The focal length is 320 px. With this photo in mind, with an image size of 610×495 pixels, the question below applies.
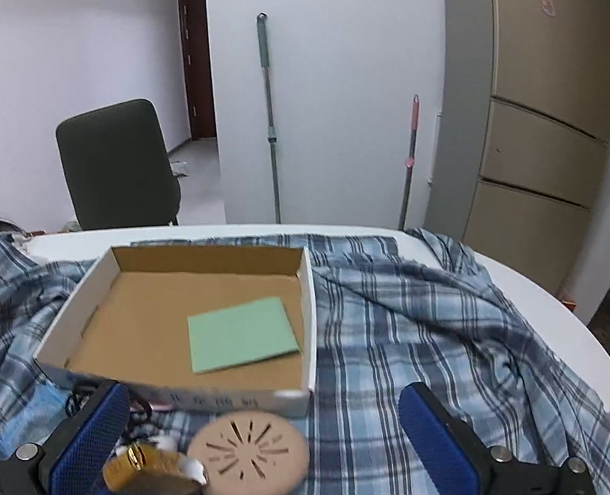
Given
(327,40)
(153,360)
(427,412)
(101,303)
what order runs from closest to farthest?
(427,412), (153,360), (101,303), (327,40)

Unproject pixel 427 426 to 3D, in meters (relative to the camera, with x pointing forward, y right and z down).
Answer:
(0.083, 0.039, 0.053)

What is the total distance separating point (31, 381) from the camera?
0.685 feet

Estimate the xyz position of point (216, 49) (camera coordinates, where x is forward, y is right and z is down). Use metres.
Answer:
(1.133, -0.332, -0.844)

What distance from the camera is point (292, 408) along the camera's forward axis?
214 millimetres

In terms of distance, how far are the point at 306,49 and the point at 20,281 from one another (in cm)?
125.7

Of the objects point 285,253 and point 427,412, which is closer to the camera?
point 427,412

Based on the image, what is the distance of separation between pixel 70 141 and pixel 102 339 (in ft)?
2.88

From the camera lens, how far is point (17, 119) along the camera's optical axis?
48.87 inches

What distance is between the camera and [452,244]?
435 mm

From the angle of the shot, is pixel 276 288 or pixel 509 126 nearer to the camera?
pixel 276 288

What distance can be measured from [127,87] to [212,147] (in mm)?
1499

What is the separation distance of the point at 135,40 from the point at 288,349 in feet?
11.09

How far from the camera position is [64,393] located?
0.21 meters

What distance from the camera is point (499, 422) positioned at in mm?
200

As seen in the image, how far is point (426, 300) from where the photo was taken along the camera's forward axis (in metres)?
0.31

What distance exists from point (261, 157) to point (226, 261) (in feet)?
3.65

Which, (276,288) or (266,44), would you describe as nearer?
(276,288)

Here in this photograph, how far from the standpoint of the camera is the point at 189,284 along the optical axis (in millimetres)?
350

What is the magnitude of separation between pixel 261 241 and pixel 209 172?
2.86 meters

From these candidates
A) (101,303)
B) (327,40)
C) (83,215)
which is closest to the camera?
(101,303)

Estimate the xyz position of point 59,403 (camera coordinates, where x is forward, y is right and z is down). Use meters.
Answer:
(0.182, -0.198, 0.122)

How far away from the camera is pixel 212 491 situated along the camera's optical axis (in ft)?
0.47
